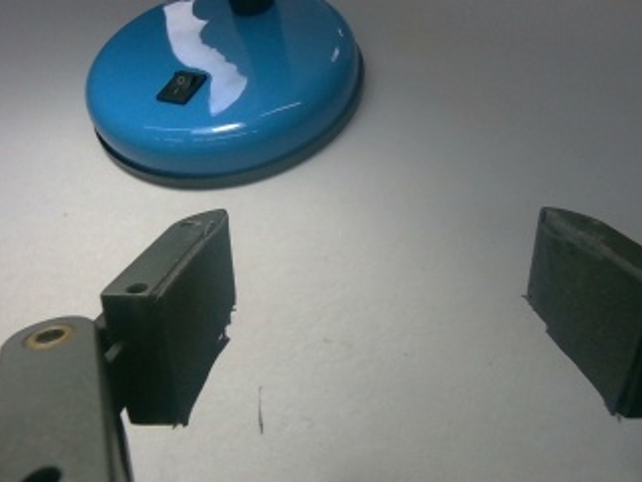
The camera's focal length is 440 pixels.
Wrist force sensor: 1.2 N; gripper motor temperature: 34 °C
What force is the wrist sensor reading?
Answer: The wrist force sensor reads 1.2 N.
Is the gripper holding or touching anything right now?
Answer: No, its jaws are open with nothing between them.
Could you figure out which of the spot at (213,248) and the spot at (75,268) is farther away?
Answer: The spot at (75,268).
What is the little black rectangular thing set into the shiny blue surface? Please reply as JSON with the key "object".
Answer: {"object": "rocker switch"}
Figure out the depth difference between the small black switch located at (181,87) and the closer spot at (486,244)
Roughly is fine.
Answer: 0.04m.
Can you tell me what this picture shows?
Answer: Two dark gripper jaws are open above a pale surface, with a round, shiny blue base standing on it beyond them.
